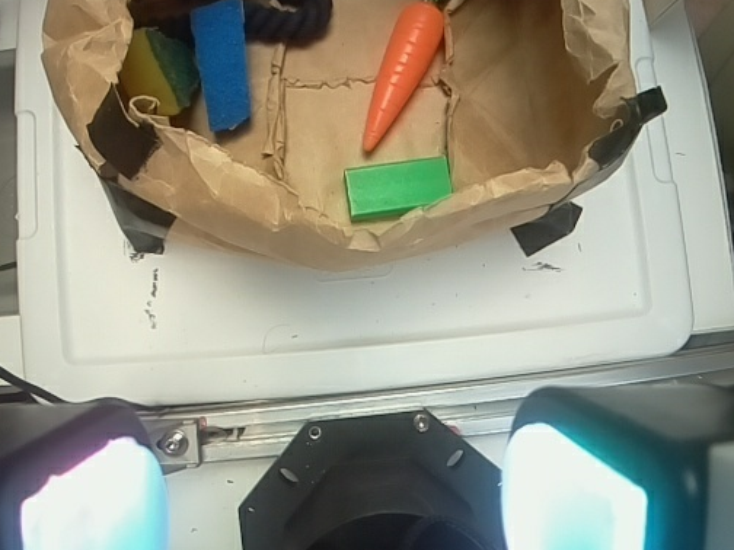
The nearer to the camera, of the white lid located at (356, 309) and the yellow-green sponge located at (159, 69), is the yellow-green sponge.
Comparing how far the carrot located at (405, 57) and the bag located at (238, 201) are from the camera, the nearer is the bag.
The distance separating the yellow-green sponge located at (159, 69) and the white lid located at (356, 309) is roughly 17 cm.
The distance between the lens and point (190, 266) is 29 cm.
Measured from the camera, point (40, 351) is 28 cm away.
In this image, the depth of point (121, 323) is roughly 28 cm.
